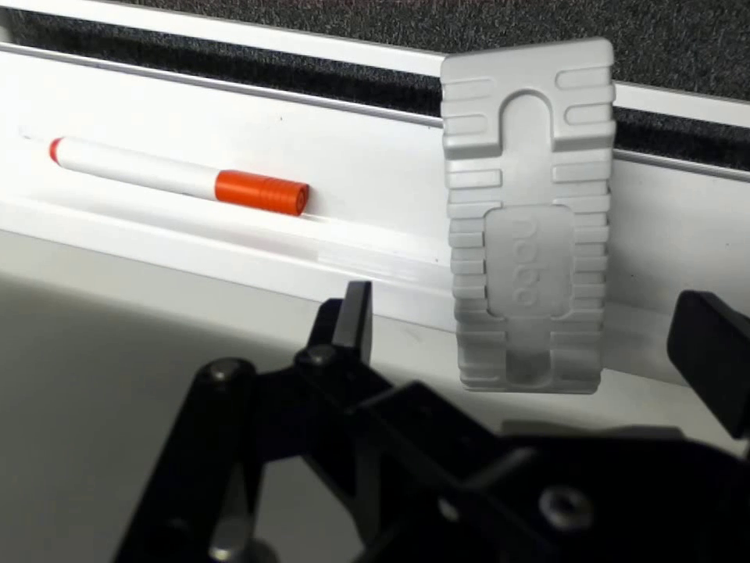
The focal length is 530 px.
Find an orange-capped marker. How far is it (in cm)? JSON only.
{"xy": [131, 166], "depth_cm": 27.1}
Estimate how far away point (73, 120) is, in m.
0.278
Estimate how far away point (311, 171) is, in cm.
26.3
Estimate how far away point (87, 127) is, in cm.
27.8
